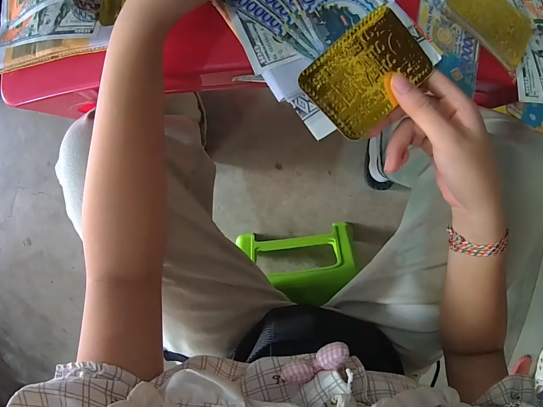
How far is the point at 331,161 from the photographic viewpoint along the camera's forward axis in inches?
29.28

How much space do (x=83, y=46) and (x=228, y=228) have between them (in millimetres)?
608

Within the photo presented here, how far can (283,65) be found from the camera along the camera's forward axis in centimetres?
22.8

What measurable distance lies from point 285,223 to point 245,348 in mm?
451

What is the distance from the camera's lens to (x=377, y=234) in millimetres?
770

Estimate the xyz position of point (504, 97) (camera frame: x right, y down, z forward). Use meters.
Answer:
(0.305, -0.141, 0.327)

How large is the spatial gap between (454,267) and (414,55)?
0.201m

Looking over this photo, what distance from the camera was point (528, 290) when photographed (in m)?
0.801

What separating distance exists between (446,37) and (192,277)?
339mm

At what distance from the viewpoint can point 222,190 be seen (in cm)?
77.5

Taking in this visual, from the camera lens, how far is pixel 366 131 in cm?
23.6

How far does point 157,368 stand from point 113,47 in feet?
0.784

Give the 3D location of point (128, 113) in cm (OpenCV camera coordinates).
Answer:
(-9.7, -6.1, 19.8)

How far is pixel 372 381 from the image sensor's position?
222 mm

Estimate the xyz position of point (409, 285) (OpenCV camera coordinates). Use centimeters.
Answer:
(16.8, 10.0, 36.0)

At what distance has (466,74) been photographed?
23.2 centimetres

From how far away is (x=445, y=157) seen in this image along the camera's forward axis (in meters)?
0.203
